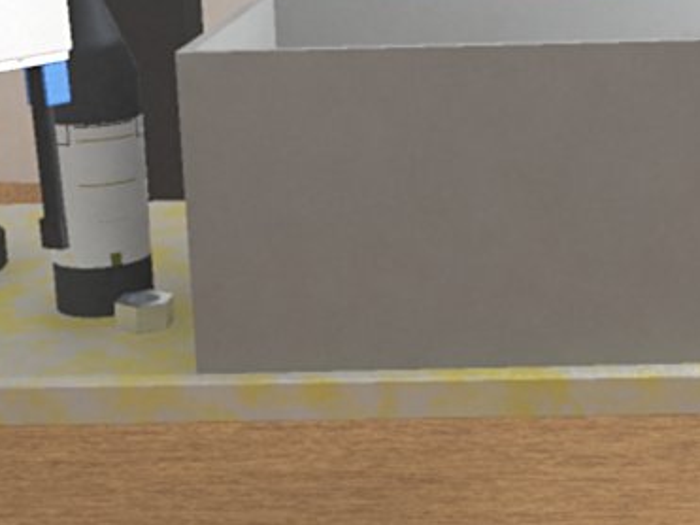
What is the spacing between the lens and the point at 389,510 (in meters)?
2.339

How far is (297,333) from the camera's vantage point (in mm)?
997

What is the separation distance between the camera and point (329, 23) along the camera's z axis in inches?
52.22

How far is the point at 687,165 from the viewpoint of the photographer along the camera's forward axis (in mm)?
942

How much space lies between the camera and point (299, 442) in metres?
2.621

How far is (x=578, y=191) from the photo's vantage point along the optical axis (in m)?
0.953

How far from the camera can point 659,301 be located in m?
0.970
